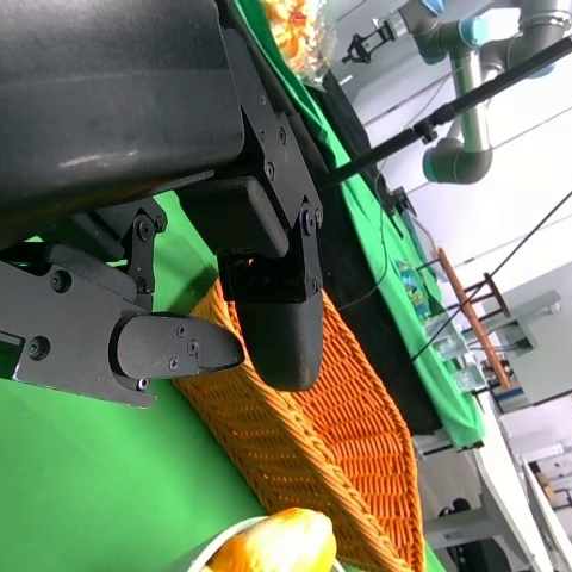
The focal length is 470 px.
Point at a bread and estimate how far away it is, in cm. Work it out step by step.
Pixel: (277, 547)
Opposite edges: (229, 539), (335, 539)
Size in pixels = 335 - 229 = 106 px
True size: about 4.7 cm
Depth = focal length * true size / size in pixels = 470 * 4.7 / 106 = 20.8 cm
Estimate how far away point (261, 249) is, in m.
0.127
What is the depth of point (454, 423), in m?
0.971
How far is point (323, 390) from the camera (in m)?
0.484
